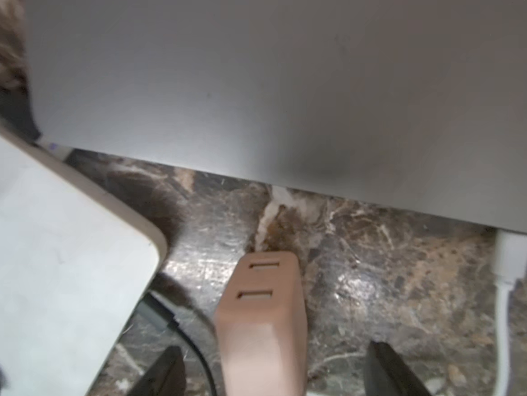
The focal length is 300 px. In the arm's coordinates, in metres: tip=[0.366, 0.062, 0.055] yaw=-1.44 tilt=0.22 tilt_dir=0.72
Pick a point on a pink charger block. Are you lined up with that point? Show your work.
Pink charger block: pixel (261, 341)
Going straight down, the gripper lands at: (278, 359)
Offset right in the image ≈ -0.005 m
Offset up in the image ≈ 0.006 m
Image right, in the arm's axes = (cos(yaw), sin(yaw)) = (cos(-1.44), sin(-1.44)) = (0.130, -0.991)
Image up, in the arm's axes = (-sin(yaw), cos(yaw)) = (0.991, 0.130)
Move = offset right · image right + offset up · image up = -0.005 · (0.130, -0.991) + 0.006 · (0.991, 0.130) = (0.005, 0.006) m
New position = tip + move = (0.366, 0.062) + (0.005, 0.006) = (0.371, 0.068) m
Length of the move = √(0.005² + 0.006²) = 0.008 m
Lined up (within 0.02 m)? 0.008 < 0.02, so yes
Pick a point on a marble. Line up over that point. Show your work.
Marble: pixel (408, 294)
Going straight down, the gripper lands at: (278, 359)
Offset right in the image ≈ 0.050 m
Offset up in the image ≈ -0.001 m
Image right, in the arm's axes = (cos(yaw), sin(yaw)) = (cos(-1.44), sin(-1.44)) = (0.130, -0.991)
Image up, in the arm's axes = (-sin(yaw), cos(yaw)) = (0.991, 0.130)
Move = offset right · image right + offset up · image up = 0.050 · (0.130, -0.991) + (-0.001) · (0.991, 0.130) = (0.006, -0.050) m
New position = tip + move = (0.366, 0.062) + (0.006, -0.050) = (0.372, 0.012) m
Length of the move = √(0.006² + (-0.050)²) = 0.050 m
Lined up before the move (within 0.02 m)? 0.050 ≥ 0.02, so no
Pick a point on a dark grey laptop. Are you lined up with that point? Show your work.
Dark grey laptop: pixel (360, 58)
Going straight down, the gripper lands at: (278, 359)
Offset right in the image ≈ 0.021 m
Offset up in the image ≈ 0.085 m
Image right, in the arm's axes = (cos(yaw), sin(yaw)) = (cos(-1.44), sin(-1.44)) = (0.130, -0.991)
Image up, in the arm's axes = (-sin(yaw), cos(yaw)) = (0.991, 0.130)
Move = offset right · image right + offset up · image up = 0.021 · (0.130, -0.991) + 0.085 · (0.991, 0.130) = (0.087, -0.010) m
New position = tip + move = (0.366, 0.062) + (0.087, -0.010) = (0.453, 0.052) m
Length of the move = √(0.087² + (-0.010)²) = 0.088 m
Lined up (within 0.02 m)? 0.088 ≥ 0.02, so no
